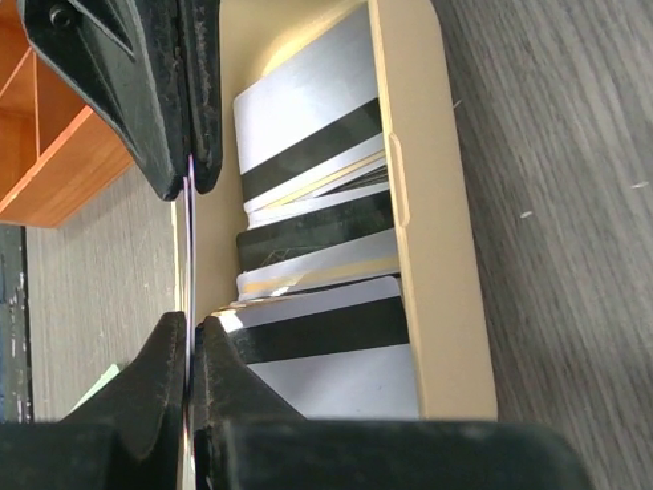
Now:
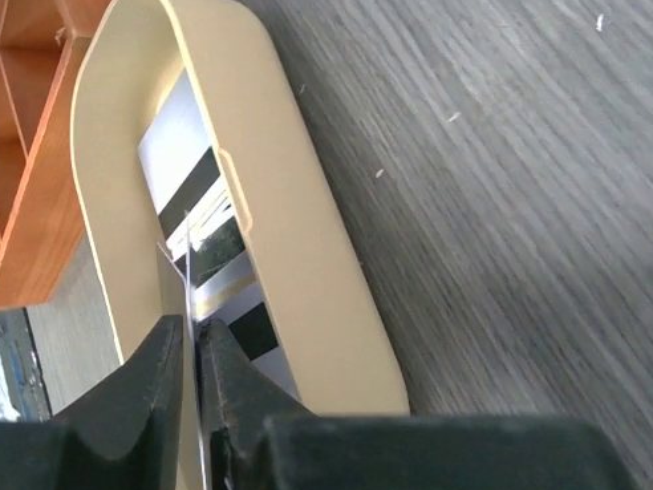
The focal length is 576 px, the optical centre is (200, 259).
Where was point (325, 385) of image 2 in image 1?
[445, 415]
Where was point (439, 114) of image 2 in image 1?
[622, 178]
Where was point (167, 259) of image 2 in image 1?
[246, 224]
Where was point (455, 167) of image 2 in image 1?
[624, 235]
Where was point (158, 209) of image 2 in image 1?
[243, 169]
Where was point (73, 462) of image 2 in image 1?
on the gripper
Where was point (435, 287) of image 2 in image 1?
[558, 343]
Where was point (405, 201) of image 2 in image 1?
[549, 250]
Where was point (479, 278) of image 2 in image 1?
[615, 348]
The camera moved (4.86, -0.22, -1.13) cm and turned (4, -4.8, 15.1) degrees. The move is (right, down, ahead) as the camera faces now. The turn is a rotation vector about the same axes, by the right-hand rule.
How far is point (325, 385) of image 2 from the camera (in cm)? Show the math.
Same point in image 1: (445, 415)
Lens distortion: small
Corrected for the turn = (445, 415) rotated by (-4, 4.8, -15.1) degrees = (549, 386)
Shift in x = 549 - 325 = 224 px
Pixels from centre = 549 - 200 = 349 px
Depth = (focal length * move right - pixels from centre * move ahead) / shift = (576 * 4.86 - 349 * (-1.13)) / 224 = (2799.36 - (-394.37)) / 224 = 3193.73 / 224 = 14.3 cm
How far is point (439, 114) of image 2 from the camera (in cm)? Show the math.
Same point in image 1: (622, 178)
Lens distortion: too large to triangulate
Estimated depth ~ 14.8 cm
